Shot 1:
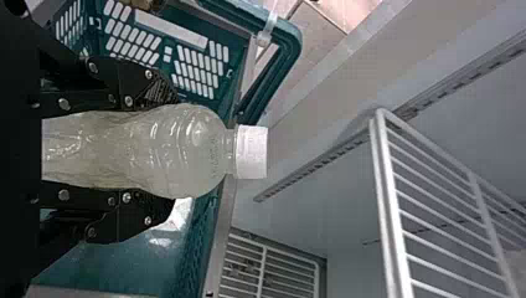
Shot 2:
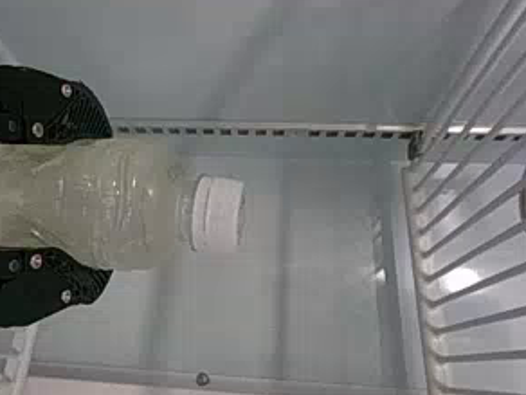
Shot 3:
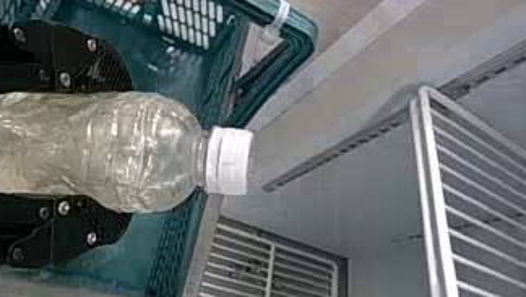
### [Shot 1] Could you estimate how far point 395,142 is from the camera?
~11.1 in

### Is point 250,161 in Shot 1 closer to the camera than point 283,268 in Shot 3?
yep

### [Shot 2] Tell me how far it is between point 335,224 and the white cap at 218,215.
~7.8 in

